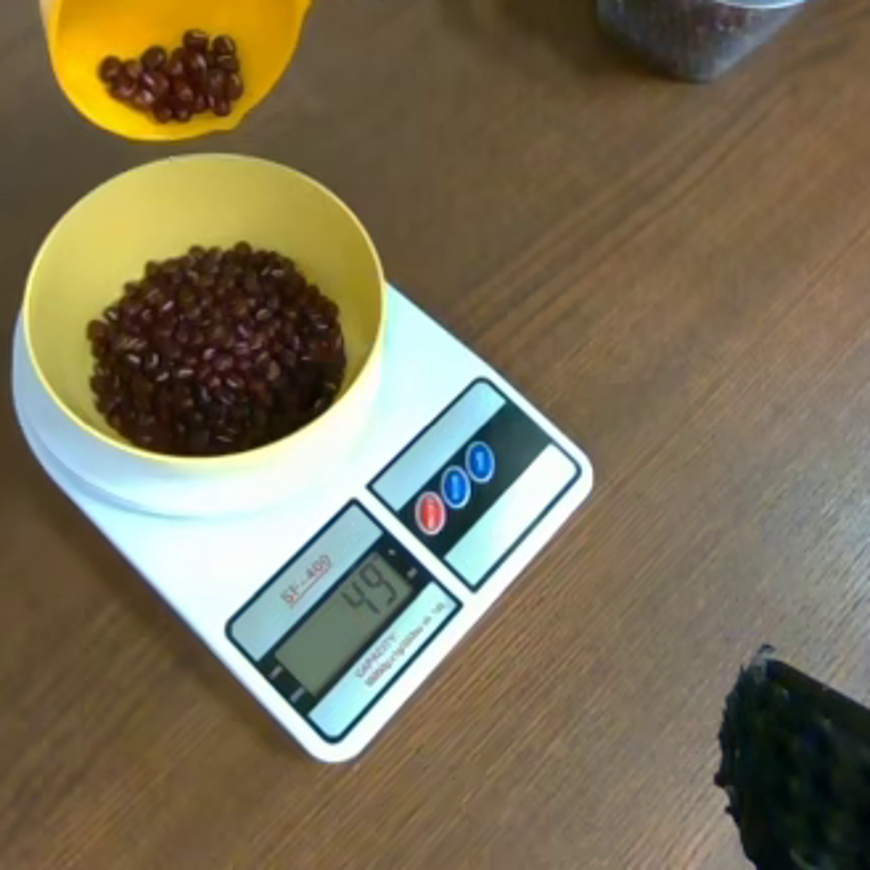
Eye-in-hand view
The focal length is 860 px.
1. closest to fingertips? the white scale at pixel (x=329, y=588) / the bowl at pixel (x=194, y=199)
The white scale
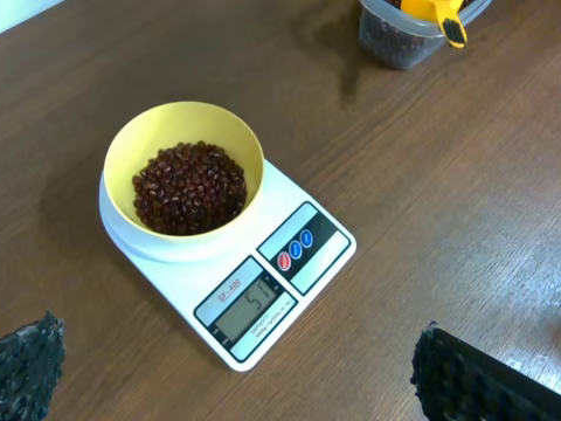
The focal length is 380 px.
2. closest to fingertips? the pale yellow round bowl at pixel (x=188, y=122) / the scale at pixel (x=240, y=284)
The scale
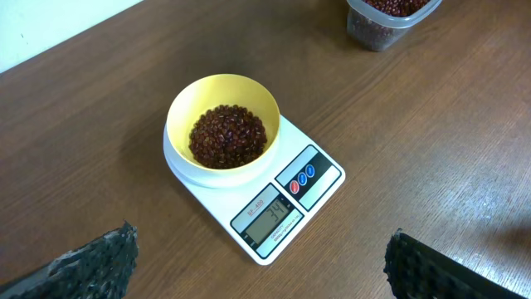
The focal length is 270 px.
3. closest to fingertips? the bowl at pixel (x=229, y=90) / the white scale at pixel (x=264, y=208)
The white scale
